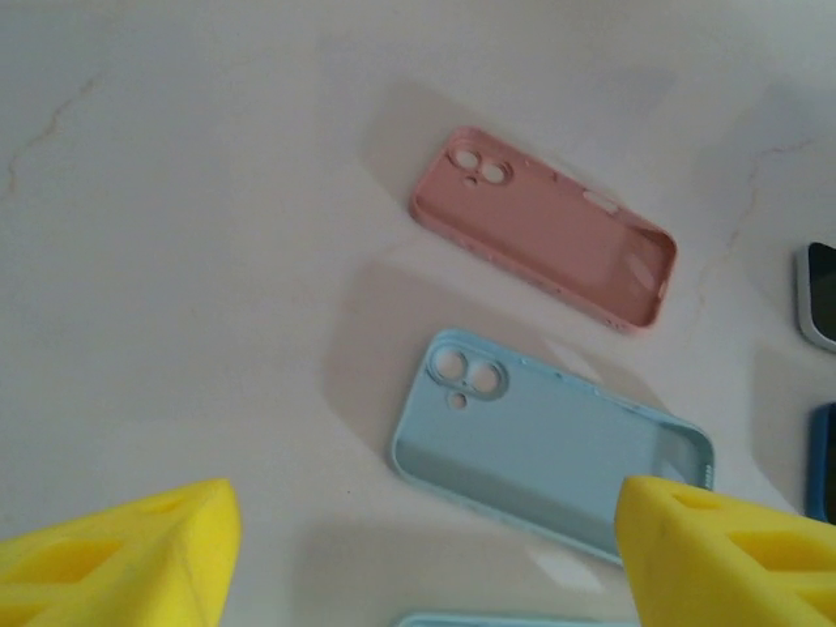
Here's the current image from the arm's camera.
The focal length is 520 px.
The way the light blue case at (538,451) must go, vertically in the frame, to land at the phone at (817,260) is up.
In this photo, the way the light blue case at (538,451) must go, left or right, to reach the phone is right.
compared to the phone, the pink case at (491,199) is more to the left in this shot.
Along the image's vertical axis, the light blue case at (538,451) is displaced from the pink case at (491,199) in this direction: down.
